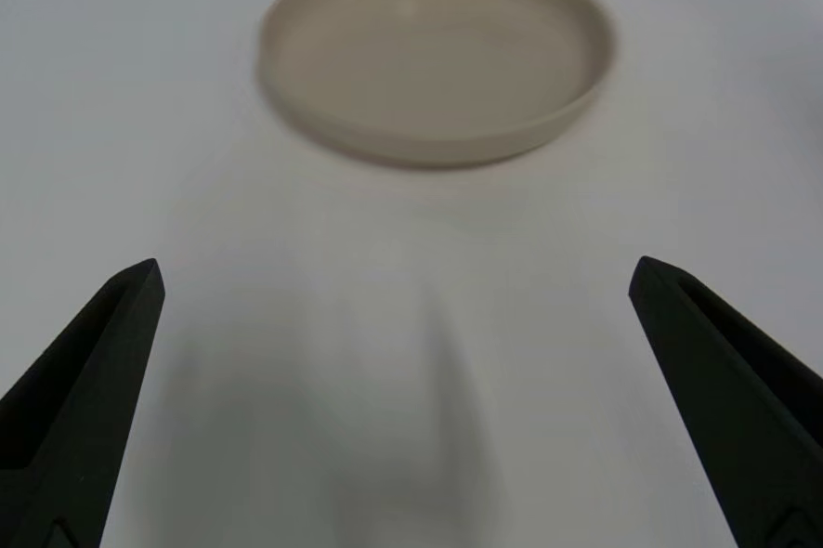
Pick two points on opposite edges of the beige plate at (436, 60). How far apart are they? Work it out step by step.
True span ≈ 20.5 cm
Opposite edges: (260, 64), (611, 64)
Span in the image = 611 - 260 = 351 px
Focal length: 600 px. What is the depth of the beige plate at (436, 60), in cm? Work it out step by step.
Depth = focal length * true span / span in the image = 600 * 20.5 / 351 = 35.0 cm
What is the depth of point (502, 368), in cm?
25.0
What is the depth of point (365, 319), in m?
0.269
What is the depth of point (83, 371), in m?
0.088
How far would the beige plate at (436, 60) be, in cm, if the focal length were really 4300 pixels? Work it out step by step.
Depth = focal length * true span / span in the image = 4300 * 20.5 / 351 = 251.1 cm
